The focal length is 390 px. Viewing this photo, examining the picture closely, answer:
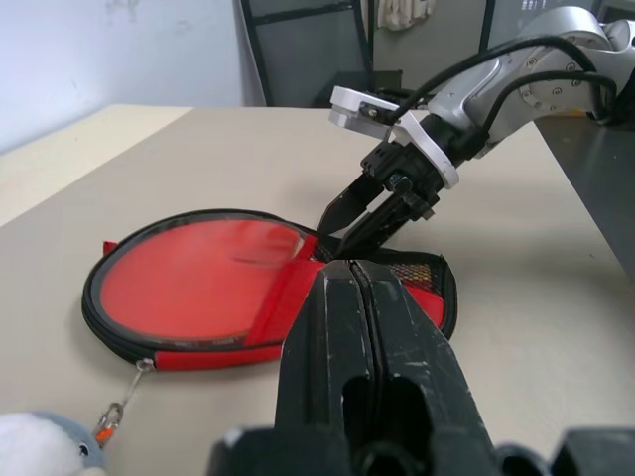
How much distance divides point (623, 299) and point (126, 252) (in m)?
0.385

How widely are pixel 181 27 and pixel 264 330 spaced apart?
36.66 inches

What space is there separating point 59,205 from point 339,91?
0.364 meters

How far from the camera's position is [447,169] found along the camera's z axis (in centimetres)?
26.8

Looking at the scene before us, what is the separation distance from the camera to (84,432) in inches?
8.24

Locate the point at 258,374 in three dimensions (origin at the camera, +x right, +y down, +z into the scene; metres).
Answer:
(-0.037, 0.083, 0.241)

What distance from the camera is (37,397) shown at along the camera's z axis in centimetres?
23.4

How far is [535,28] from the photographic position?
25.8 centimetres

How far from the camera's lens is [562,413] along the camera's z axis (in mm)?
212

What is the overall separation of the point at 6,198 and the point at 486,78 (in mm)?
535

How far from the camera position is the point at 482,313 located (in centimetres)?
27.2

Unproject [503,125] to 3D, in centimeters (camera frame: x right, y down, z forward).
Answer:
(13.3, -8.3, 27.6)

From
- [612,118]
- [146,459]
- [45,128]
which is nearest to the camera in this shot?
[146,459]

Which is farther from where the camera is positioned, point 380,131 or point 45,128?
point 45,128

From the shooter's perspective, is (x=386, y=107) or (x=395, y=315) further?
(x=386, y=107)

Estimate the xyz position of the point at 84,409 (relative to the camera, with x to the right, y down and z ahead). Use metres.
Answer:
(-0.136, 0.099, 0.226)

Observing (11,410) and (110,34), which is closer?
(11,410)

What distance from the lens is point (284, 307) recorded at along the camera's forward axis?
0.272m

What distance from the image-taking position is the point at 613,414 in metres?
0.210

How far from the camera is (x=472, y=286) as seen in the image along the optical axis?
0.967 ft

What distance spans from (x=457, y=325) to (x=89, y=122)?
2.341 ft

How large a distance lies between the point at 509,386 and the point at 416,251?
0.412ft

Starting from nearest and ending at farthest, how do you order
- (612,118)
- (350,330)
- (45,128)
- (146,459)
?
(350,330)
(146,459)
(612,118)
(45,128)
